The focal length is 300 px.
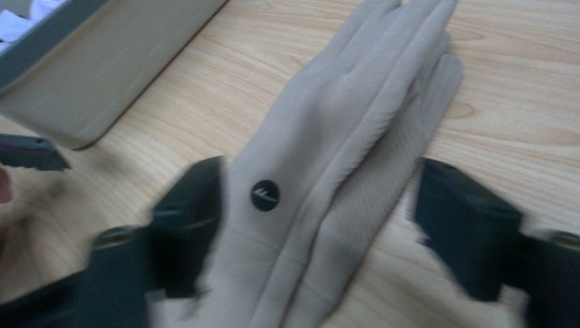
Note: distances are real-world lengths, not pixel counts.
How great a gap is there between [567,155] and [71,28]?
315 mm

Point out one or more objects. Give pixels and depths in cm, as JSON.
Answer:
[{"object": "glove", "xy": [342, 156], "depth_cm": 15.6}, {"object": "small round black logo", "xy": [264, 196], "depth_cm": 14.5}]

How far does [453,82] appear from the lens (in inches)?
7.17

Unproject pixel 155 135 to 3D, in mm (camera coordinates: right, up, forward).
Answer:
(-110, 23, 243)

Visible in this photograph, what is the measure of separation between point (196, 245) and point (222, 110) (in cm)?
18.1

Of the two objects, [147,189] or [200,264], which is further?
[147,189]

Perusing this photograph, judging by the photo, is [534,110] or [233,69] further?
[233,69]

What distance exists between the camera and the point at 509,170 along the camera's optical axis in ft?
0.491

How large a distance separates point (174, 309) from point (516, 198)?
0.173m

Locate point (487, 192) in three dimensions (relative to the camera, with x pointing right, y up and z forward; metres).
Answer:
(0.050, -0.007, 0.075)

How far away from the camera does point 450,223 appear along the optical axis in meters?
0.078

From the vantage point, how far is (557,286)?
57 millimetres

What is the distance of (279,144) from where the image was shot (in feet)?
0.505

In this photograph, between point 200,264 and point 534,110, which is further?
point 534,110

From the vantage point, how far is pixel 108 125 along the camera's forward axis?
26.2cm

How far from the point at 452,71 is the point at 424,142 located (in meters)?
0.055

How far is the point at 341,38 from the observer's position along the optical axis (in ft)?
0.667

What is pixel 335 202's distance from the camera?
155 mm
